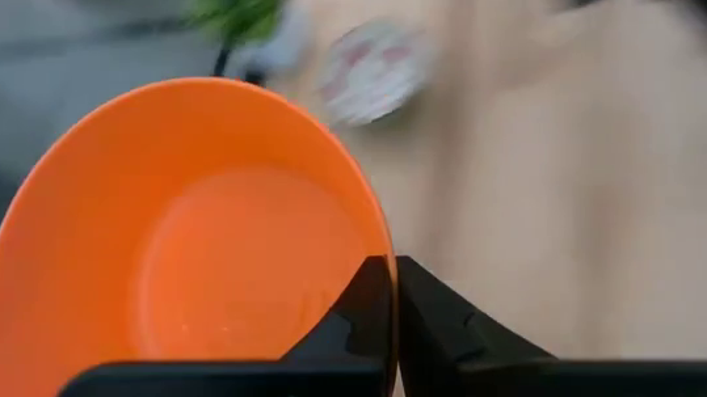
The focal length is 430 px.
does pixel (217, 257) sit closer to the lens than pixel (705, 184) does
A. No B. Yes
B. Yes
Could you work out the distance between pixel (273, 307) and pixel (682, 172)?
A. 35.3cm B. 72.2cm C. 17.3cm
A. 35.3cm
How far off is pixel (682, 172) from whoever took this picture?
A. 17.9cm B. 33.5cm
B. 33.5cm
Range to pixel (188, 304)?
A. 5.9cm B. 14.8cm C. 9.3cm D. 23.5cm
B. 14.8cm
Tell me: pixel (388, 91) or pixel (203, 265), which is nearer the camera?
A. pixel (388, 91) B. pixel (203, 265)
B. pixel (203, 265)
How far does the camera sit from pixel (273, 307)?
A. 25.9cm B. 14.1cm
B. 14.1cm
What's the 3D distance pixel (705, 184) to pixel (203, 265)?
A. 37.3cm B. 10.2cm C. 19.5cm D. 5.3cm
A. 37.3cm
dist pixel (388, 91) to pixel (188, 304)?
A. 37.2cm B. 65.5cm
A. 37.2cm
